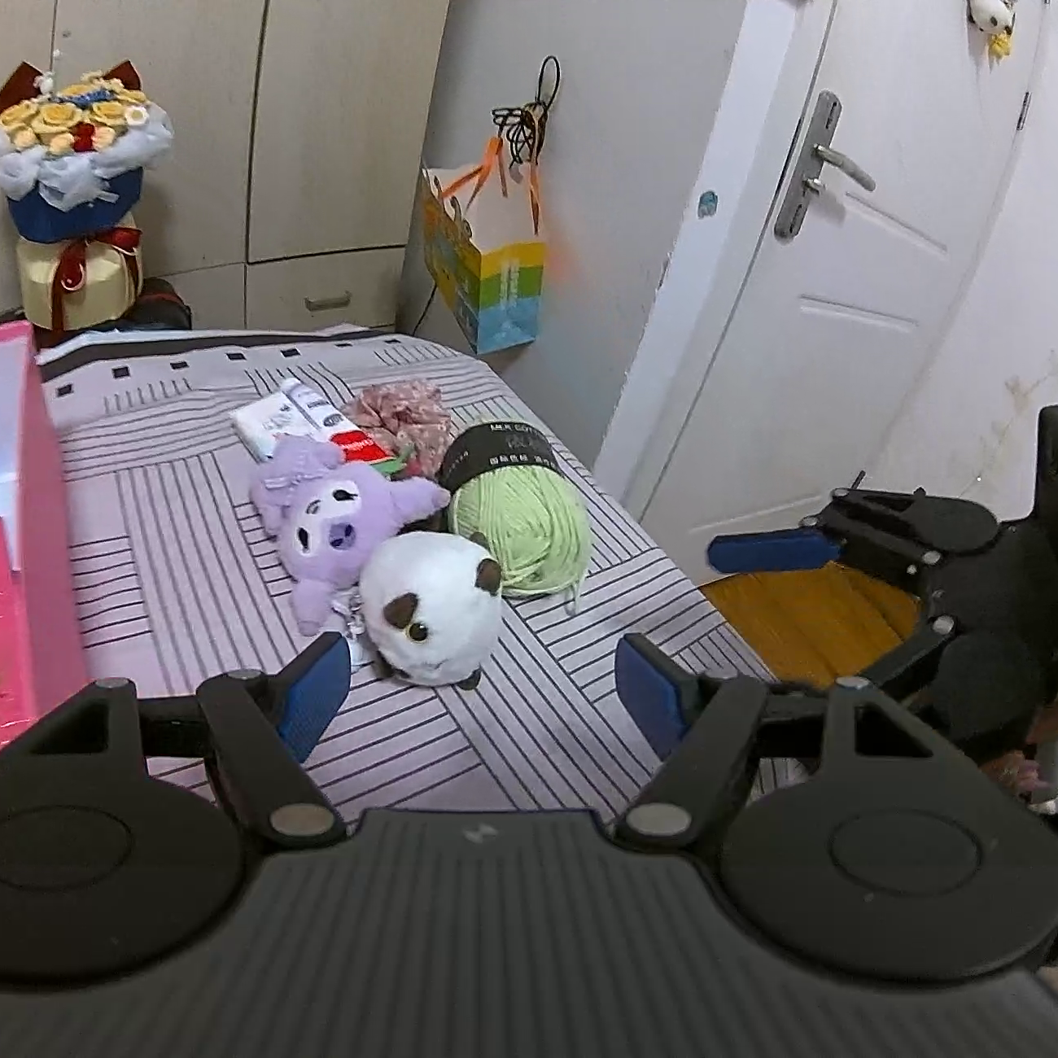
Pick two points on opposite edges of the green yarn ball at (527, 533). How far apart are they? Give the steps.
Physical size ≈ 13.1 cm
Edges: (464, 430), (574, 609)
Apparent size = √((574 - 464)² + (609 - 430)²) = 210 px
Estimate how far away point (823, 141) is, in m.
0.60
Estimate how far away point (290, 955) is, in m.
0.04
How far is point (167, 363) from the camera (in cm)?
48.3
